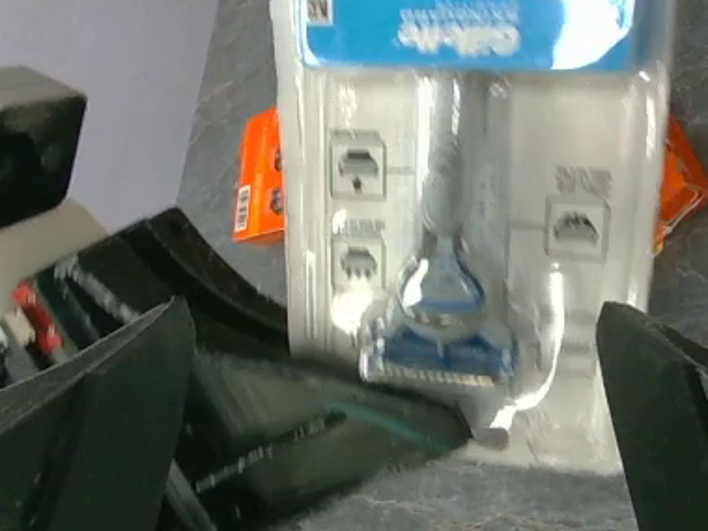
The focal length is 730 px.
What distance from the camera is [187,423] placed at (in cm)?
22.5

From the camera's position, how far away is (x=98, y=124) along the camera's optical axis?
0.744 meters

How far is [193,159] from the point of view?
72.1 cm

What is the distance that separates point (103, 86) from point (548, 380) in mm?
655

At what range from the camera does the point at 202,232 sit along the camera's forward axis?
0.671 metres

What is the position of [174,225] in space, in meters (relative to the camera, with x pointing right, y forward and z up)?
(-0.059, 0.247, 0.014)

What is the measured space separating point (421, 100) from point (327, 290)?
62mm

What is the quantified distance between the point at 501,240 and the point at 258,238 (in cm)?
37.1

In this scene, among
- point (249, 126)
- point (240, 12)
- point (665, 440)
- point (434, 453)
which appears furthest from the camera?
point (240, 12)

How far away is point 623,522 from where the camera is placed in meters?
0.298

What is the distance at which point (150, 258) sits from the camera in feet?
0.766

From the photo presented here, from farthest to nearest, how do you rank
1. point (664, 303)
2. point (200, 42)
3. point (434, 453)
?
point (200, 42), point (664, 303), point (434, 453)

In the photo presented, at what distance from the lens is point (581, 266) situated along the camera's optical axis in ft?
0.614

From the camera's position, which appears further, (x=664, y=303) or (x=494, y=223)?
(x=664, y=303)

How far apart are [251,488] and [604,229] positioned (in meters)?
0.129

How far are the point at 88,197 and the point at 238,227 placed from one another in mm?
262

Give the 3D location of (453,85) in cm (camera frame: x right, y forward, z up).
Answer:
(2.4, 17.7, 4.5)

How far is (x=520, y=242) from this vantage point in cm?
19.0

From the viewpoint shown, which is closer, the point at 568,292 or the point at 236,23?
the point at 568,292

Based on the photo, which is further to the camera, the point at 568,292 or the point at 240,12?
the point at 240,12

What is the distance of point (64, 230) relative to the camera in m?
0.237

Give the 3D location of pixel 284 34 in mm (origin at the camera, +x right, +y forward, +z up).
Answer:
(-18, 188, 60)

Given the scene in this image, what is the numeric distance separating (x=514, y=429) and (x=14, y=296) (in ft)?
0.480
